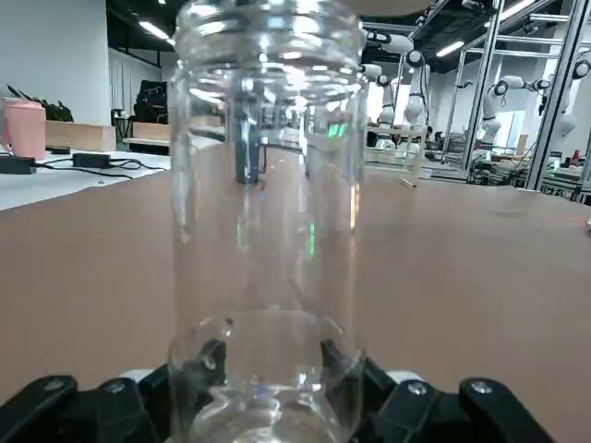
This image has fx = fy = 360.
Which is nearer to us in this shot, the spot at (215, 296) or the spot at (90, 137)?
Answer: The spot at (215, 296)
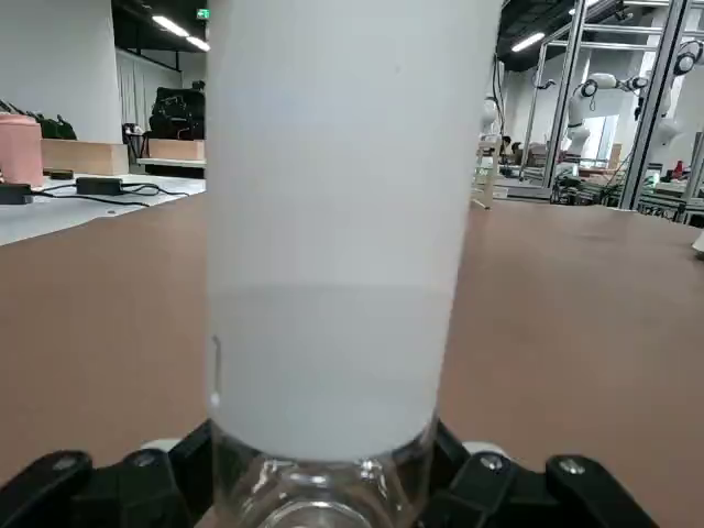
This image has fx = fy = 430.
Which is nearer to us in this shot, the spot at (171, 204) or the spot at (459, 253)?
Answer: The spot at (459, 253)
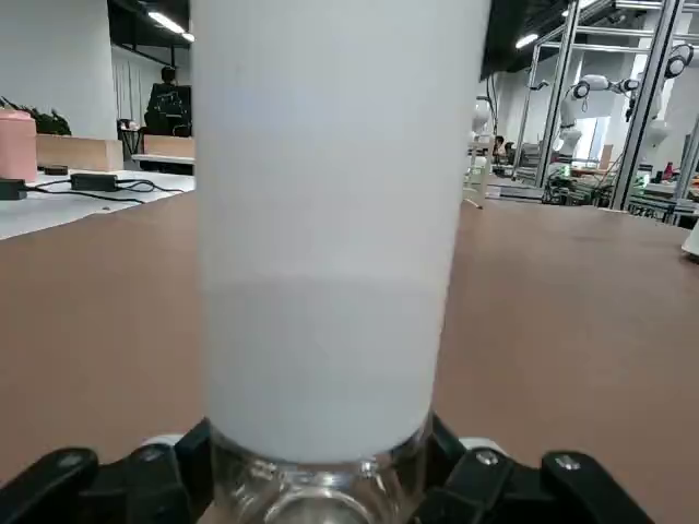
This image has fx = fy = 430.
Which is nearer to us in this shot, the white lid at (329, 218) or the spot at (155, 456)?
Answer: The white lid at (329, 218)
